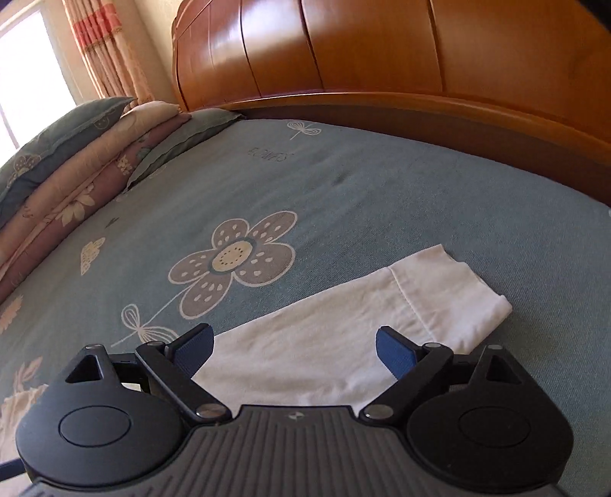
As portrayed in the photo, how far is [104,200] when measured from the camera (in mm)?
701

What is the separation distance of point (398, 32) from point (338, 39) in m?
0.125

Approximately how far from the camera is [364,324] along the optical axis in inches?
7.12

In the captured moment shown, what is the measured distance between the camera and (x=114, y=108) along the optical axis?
2.102 ft

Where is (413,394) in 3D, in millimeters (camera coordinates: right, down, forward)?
(30, 34, 63)

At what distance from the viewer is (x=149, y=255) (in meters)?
0.363

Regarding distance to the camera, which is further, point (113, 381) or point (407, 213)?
point (407, 213)

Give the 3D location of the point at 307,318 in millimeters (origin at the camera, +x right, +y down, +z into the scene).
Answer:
(8, 40, 201)

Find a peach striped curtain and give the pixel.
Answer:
[110, 45]

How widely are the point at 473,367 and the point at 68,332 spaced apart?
17.65 inches

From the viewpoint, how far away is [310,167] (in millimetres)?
386

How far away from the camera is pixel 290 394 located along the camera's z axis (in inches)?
6.48

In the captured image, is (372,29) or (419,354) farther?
(372,29)

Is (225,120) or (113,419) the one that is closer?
(113,419)

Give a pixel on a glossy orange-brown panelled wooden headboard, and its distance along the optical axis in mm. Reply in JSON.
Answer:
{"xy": [382, 49], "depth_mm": 316}

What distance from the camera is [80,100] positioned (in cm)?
148.6

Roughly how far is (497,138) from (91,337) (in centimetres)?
55.0

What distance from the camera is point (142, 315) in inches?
10.85

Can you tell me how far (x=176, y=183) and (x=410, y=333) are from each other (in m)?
0.546

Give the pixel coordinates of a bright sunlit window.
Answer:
[27, 76]
